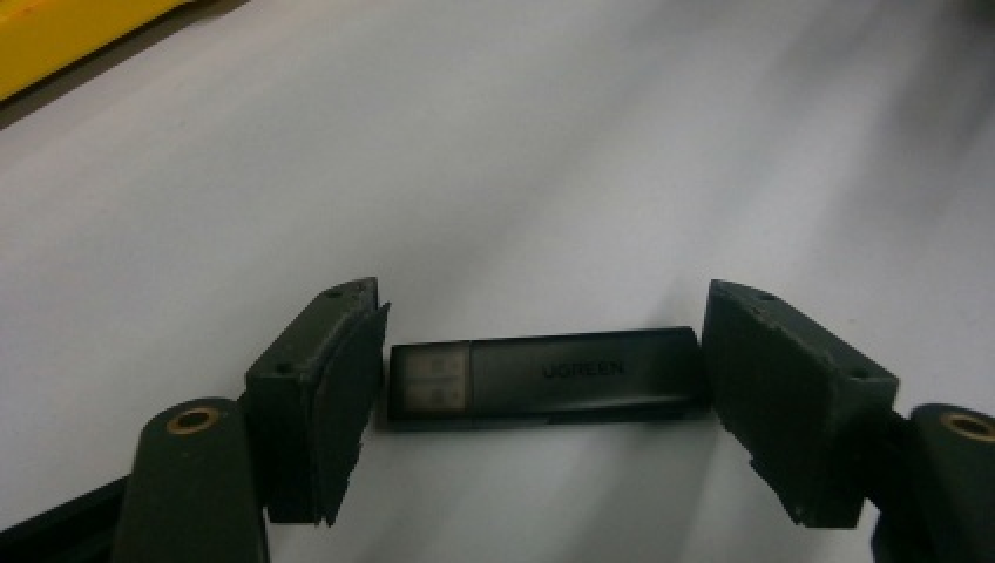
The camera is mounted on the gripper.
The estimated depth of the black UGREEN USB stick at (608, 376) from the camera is 9.8 centimeters.
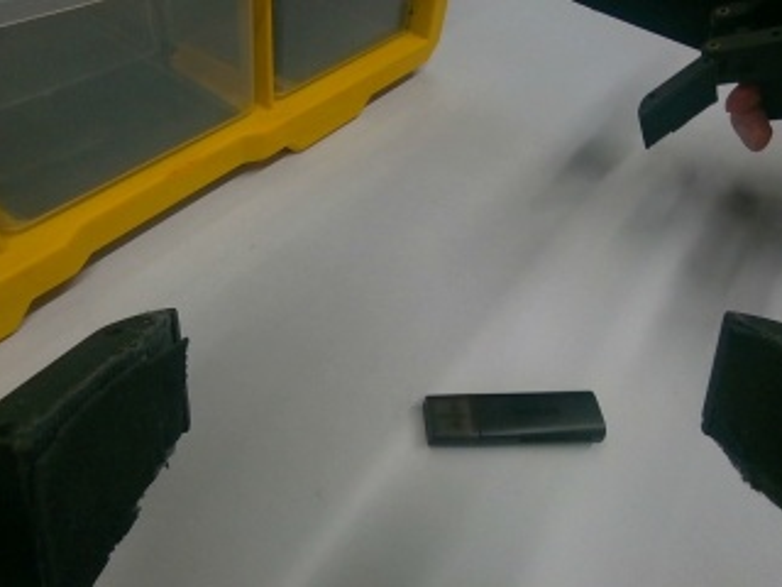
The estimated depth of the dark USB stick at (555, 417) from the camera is 18.0 centimeters.
